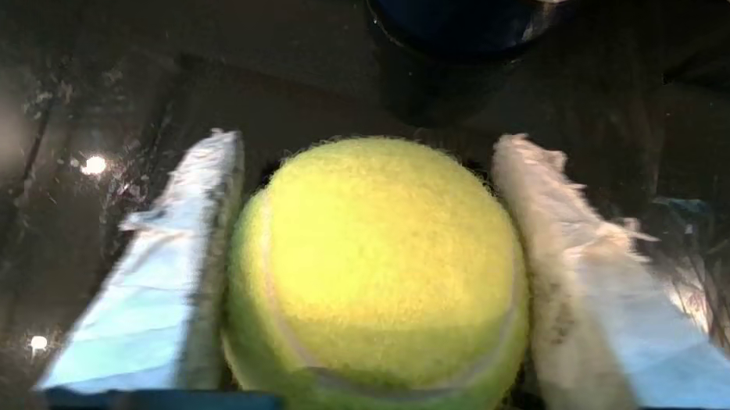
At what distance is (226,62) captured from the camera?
181mm

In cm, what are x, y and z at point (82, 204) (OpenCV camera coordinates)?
(-10.3, 0.0, 17.5)

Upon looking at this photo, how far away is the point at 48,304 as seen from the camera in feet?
0.555

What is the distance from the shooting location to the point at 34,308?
0.555 ft

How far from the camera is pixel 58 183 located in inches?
6.97

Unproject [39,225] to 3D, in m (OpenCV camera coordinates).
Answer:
(-0.119, 0.008, 0.175)

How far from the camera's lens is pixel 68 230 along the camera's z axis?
17.4cm

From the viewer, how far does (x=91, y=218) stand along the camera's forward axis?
0.570 feet

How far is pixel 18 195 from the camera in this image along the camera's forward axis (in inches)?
7.00

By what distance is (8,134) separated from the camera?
18.2 centimetres

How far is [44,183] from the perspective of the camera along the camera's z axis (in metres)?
0.177

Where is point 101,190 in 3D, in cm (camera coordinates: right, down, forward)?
(-9.6, -0.5, 17.5)
